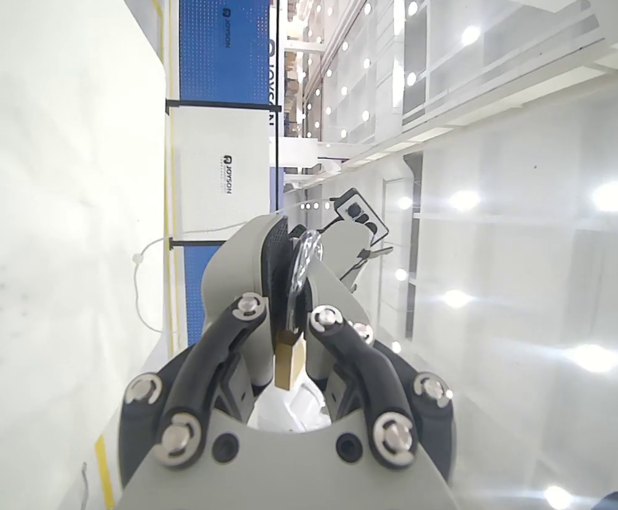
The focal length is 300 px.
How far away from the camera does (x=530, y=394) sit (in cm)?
509.3

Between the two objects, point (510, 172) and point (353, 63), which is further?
point (353, 63)

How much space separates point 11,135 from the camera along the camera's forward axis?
19.7cm

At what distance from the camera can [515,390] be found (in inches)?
209.66

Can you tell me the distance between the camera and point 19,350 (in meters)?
0.220

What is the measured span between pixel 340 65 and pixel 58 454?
421.47 inches

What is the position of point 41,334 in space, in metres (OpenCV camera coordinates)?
(-0.243, 0.073, 0.247)

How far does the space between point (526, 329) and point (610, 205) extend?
7.623 ft

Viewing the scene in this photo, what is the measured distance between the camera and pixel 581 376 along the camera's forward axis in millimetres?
4377

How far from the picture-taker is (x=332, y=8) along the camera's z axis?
844.9 cm

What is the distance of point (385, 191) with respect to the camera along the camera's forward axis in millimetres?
8086

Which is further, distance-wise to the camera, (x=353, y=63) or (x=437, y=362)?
(x=353, y=63)

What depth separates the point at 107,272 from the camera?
1.235ft

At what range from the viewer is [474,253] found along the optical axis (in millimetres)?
5857

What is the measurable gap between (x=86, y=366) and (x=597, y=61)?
5.361 metres

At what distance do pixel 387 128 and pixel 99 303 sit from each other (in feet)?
26.772

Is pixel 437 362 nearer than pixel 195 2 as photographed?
No

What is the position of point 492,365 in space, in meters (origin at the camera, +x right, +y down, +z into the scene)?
(3.502, 2.097, 5.702)

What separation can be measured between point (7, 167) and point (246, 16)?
322.4 cm

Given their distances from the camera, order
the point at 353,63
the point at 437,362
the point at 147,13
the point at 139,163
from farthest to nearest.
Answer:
the point at 353,63 → the point at 437,362 → the point at 147,13 → the point at 139,163

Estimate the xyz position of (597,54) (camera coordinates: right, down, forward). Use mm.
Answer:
(3476, -2392, 3245)

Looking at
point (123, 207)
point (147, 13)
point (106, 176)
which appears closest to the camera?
point (106, 176)

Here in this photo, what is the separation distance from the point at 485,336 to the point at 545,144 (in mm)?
3530
